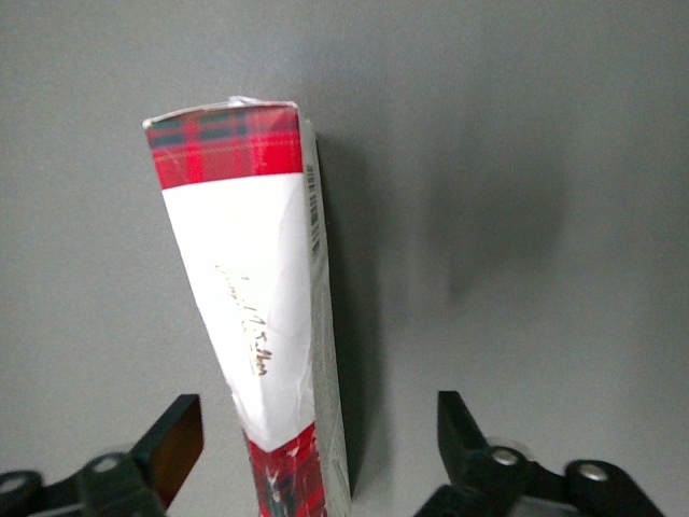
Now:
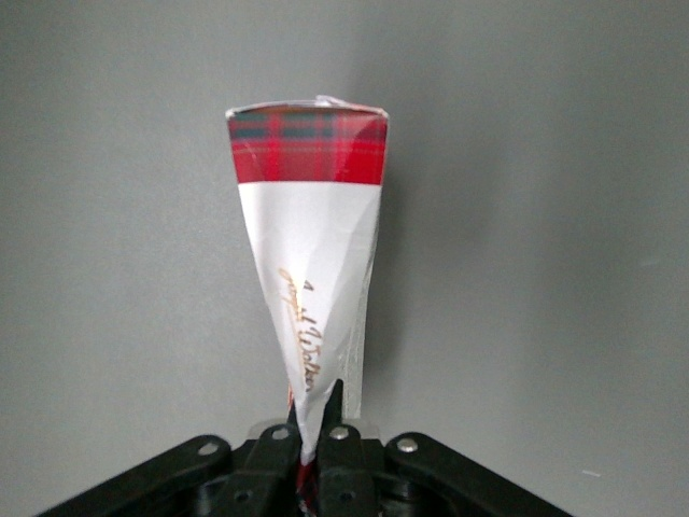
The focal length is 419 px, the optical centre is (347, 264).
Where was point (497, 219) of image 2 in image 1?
[644, 153]
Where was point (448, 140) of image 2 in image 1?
[561, 32]
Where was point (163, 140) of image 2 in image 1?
[125, 76]
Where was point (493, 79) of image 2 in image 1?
out of view
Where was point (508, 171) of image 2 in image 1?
[664, 73]
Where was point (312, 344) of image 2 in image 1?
moved
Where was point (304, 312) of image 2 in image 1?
moved
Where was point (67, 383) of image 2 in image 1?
[39, 430]
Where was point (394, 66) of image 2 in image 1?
out of view
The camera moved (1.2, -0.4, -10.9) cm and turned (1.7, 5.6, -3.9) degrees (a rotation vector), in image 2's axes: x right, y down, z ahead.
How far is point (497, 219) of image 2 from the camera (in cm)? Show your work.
Same point in image 1: (644, 153)
Lens distortion: small
With the camera's turn undone = (644, 153) rotated by (-1.7, -5.6, 3.9) degrees = (590, 190)
Disparity in x = 590 − 497 = 93 px
Pixels from centre = 590 − 347 = 243 px
Depth = (focal length × move right − pixels from centre × move ahead) ÷ disparity = (419 × 1.2 − 243 × (-10.9)) ÷ 93 = (502.8 − (-2648.7)) ÷ 93 = 3151.5 ÷ 93 = 33.9 cm
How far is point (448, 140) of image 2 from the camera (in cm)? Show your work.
Same point in image 1: (561, 32)
Lens distortion: small
With the camera's turn undone = (561, 32) rotated by (-1.7, -5.6, 3.9) degrees = (523, 71)
Disparity in x = 523 − 448 = 75 px
Pixels from centre = 523 − 347 = 176 px
Depth = (focal length × move right − pixels from centre × move ahead) ÷ disparity = (419 × 1.2 − 176 × (-10.9)) ÷ 75 = (502.8 − (-1918.4)) ÷ 75 = 2421.2 ÷ 75 = 32.3 cm
